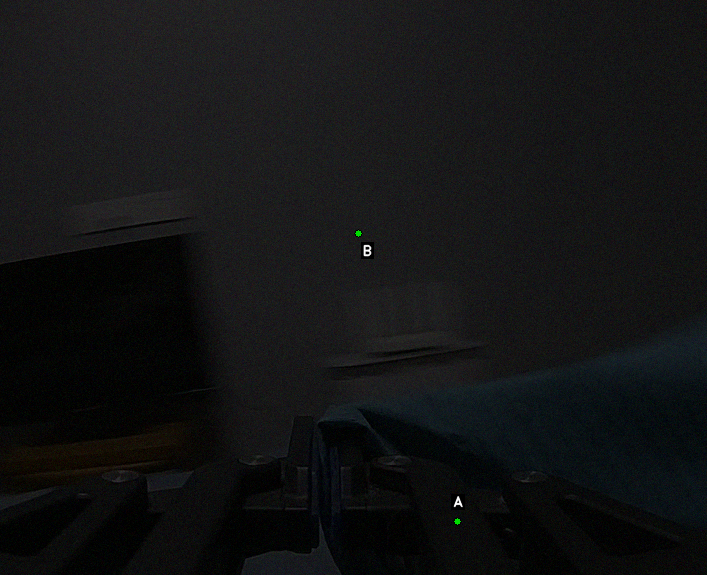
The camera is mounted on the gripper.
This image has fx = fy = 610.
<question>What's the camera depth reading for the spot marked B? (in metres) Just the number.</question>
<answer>1.96</answer>
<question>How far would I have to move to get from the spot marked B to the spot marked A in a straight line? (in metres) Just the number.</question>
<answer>1.89</answer>
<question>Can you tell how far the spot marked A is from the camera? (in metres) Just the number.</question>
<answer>0.08</answer>
